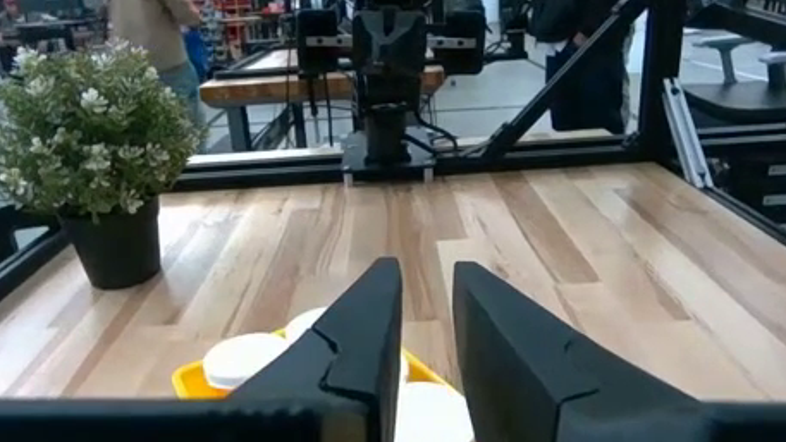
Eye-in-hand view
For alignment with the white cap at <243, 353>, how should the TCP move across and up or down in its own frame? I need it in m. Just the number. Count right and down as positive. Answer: (-0.083, 0.122)
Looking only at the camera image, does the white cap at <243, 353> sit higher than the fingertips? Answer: no
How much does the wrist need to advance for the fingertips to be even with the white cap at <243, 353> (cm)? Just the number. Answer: 14.7
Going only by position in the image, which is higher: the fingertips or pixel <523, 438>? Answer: the fingertips
